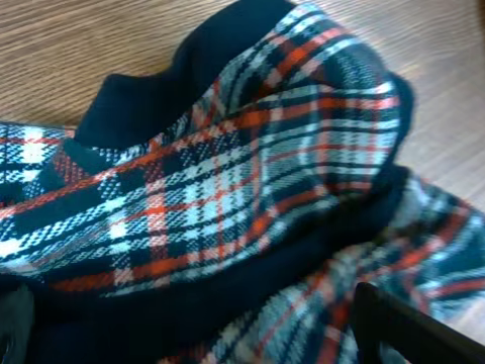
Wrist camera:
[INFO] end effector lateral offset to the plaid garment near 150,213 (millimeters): left: 16
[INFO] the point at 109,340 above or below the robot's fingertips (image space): below
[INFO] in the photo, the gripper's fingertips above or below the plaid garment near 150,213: below
